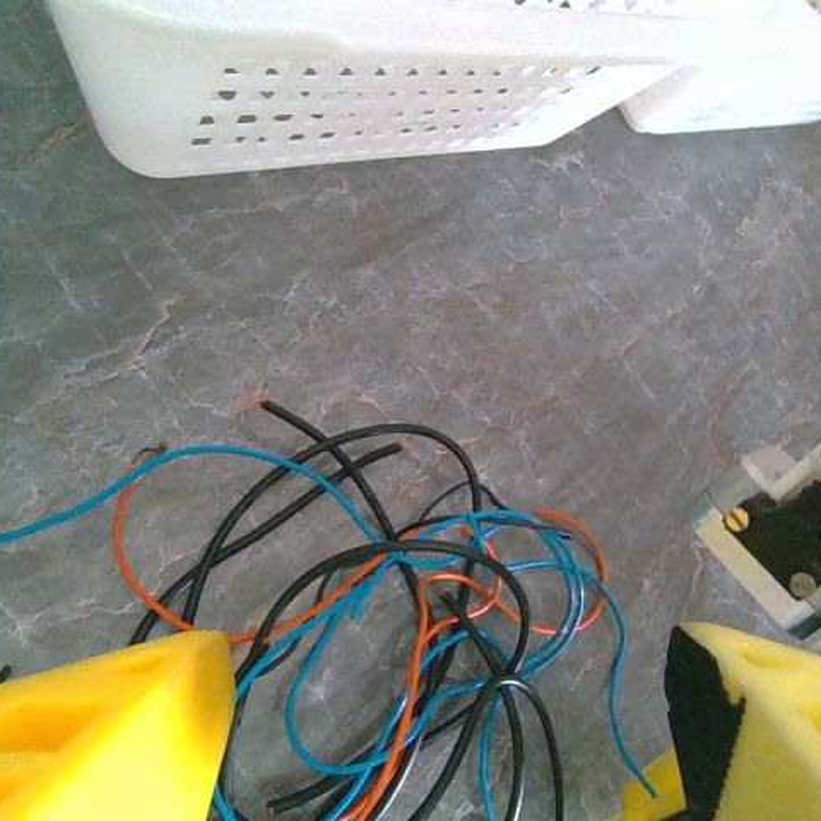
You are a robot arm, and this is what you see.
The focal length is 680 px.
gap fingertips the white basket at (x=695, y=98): 31.9 cm.
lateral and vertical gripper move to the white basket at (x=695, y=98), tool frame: 11.8 cm to the right and 6.8 cm up.
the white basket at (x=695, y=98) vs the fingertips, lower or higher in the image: Higher.
